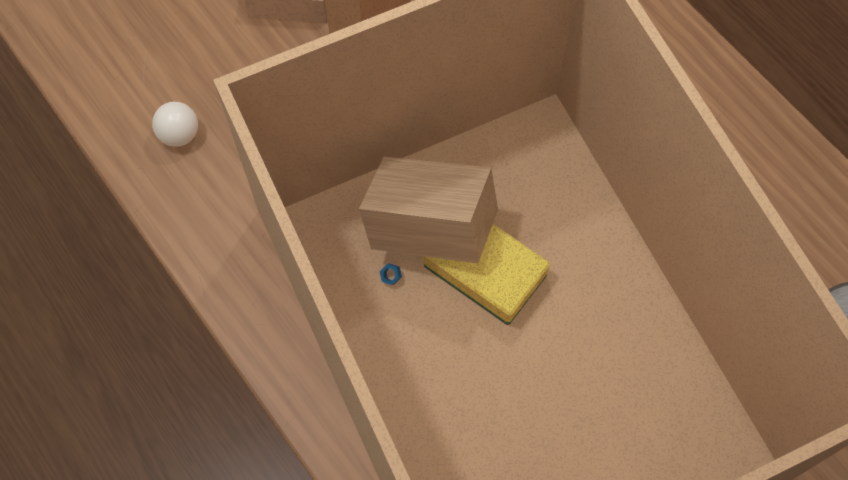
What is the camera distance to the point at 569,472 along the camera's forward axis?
34.11 inches

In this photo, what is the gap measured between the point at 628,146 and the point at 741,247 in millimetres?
156

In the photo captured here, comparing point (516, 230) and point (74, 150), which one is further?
point (74, 150)

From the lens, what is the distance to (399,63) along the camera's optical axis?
2.737ft

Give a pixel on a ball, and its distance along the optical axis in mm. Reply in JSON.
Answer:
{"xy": [175, 124], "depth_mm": 953}

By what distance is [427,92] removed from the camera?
2.930ft

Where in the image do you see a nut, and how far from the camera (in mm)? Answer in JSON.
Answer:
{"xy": [386, 278], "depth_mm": 926}

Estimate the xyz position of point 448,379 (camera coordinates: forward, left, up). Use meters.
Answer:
(0.897, -0.020, -0.115)

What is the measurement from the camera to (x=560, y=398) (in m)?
0.89

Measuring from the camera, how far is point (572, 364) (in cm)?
90.1

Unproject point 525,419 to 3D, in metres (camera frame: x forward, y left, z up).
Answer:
(0.883, -0.082, -0.146)

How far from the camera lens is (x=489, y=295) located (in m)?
0.90

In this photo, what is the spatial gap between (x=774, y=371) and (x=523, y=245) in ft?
0.74

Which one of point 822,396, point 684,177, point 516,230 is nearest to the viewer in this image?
point 822,396

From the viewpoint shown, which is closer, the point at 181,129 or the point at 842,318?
the point at 842,318

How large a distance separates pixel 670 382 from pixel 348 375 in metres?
0.34

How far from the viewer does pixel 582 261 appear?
36.91 inches

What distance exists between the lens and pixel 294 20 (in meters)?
1.04

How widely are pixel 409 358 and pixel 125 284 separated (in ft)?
3.42
